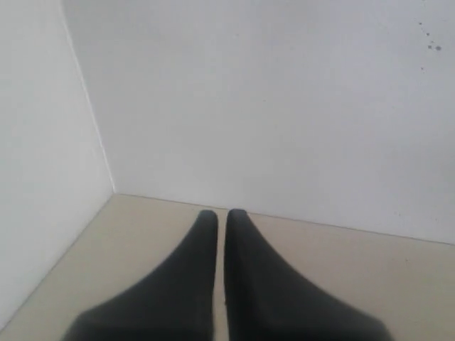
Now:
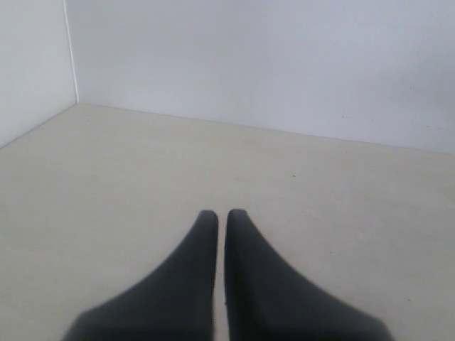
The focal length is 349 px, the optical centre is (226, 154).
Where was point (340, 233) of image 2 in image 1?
out of view
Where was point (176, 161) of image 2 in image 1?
hidden
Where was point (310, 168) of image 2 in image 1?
[368, 293]
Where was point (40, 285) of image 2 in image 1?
out of view
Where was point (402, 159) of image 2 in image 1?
out of view
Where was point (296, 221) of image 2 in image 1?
out of view
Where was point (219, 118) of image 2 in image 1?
[262, 212]
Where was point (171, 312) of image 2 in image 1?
on the gripper
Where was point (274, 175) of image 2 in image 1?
hidden
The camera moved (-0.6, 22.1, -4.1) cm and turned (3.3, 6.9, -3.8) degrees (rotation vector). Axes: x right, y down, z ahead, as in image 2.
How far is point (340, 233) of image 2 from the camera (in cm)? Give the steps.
Match in image 1: out of view, so can't triangulate
Estimated depth ≈ 42.4 cm
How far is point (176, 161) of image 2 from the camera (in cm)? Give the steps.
Match in image 1: hidden, so can't triangulate
Estimated depth ≈ 56.1 cm
